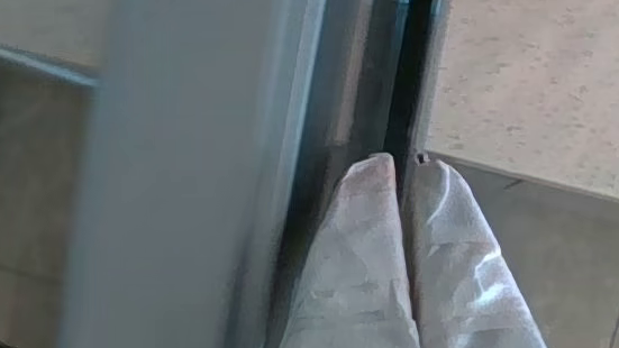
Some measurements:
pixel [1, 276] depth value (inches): 45.2
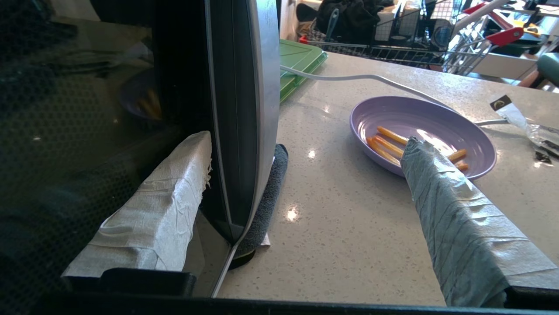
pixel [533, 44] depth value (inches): 81.3
